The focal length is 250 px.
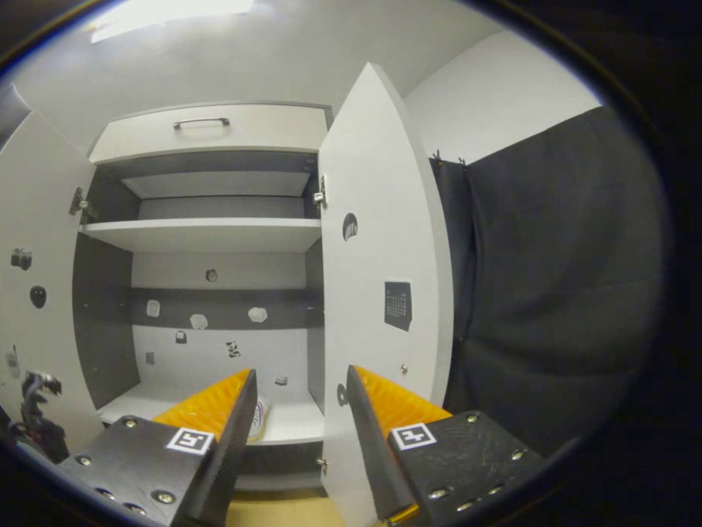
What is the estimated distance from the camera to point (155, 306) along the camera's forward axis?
18.41 inches

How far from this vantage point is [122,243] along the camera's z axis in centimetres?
36.8

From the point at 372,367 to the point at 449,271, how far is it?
5.00 inches

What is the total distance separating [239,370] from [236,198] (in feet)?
1.708

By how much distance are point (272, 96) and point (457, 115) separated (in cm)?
138.4

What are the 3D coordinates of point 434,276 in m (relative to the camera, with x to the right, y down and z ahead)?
(0.054, 0.009, 0.150)

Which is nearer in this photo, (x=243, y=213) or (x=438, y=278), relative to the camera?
(x=438, y=278)

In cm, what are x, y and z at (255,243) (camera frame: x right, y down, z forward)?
(-20.7, -5.0, 50.2)

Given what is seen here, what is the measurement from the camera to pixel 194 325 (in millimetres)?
500

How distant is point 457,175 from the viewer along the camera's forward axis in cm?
111.6

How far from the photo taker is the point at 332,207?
33.7 centimetres

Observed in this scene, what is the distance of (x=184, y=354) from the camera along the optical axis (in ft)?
1.559

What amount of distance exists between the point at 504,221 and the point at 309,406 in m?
1.046

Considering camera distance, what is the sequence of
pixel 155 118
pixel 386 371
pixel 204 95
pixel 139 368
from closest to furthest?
pixel 386 371 < pixel 155 118 < pixel 139 368 < pixel 204 95

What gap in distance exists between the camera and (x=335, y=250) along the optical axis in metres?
0.325

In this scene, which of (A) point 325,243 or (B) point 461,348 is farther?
(B) point 461,348

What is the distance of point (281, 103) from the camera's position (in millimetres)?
415

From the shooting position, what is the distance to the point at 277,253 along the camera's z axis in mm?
616

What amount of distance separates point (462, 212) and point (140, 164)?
3.839ft

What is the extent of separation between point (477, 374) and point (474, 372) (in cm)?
1.9

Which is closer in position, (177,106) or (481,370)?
(177,106)

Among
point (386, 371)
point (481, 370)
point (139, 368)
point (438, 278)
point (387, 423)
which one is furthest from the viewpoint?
point (481, 370)

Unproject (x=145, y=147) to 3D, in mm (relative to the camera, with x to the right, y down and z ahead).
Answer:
(-365, -258, 285)
